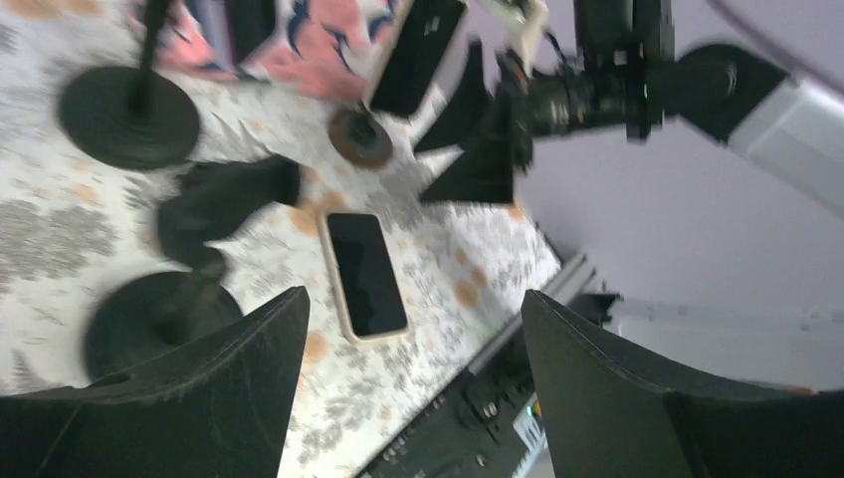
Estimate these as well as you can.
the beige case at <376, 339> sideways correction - Left 4.6 centimetres.
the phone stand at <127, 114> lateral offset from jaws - Left 26.1 centimetres.
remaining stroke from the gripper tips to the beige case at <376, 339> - 12.4 centimetres.
